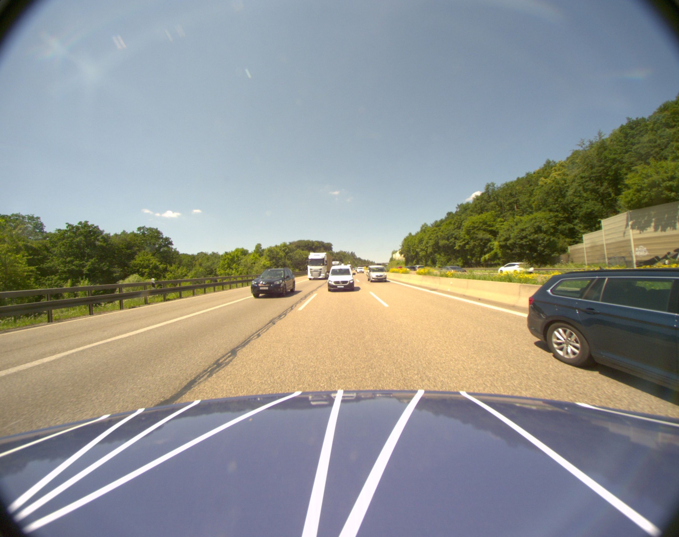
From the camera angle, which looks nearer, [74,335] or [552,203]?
[74,335]

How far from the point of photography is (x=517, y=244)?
121ft

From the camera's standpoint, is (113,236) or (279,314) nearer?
(279,314)

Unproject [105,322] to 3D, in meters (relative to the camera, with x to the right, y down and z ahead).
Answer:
(-8.32, 1.81, 8.42)

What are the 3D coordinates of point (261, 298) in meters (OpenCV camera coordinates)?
(-4.73, 1.63, 14.15)

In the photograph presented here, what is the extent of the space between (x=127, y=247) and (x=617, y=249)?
95346mm

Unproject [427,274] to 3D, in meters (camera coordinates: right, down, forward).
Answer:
(7.51, 0.30, 20.70)

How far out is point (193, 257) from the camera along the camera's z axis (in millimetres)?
65419

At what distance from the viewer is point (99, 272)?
2034 inches

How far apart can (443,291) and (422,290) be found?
200cm

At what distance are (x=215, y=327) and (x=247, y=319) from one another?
1148 mm

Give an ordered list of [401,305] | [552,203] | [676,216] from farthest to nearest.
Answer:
1. [552,203]
2. [676,216]
3. [401,305]

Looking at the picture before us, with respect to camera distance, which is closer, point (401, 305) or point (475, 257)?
point (401, 305)

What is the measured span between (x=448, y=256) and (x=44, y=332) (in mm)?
69022

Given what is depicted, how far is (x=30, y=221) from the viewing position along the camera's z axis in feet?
189

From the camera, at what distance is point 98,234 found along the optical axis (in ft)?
166

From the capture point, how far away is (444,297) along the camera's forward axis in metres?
12.5

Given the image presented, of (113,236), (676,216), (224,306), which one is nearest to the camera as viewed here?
(224,306)

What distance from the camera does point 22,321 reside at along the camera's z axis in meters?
8.57

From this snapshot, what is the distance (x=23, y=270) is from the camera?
14.1 meters

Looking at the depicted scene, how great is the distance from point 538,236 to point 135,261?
8285 cm

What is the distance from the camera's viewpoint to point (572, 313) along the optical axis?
3469 mm

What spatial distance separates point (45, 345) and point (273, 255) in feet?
165
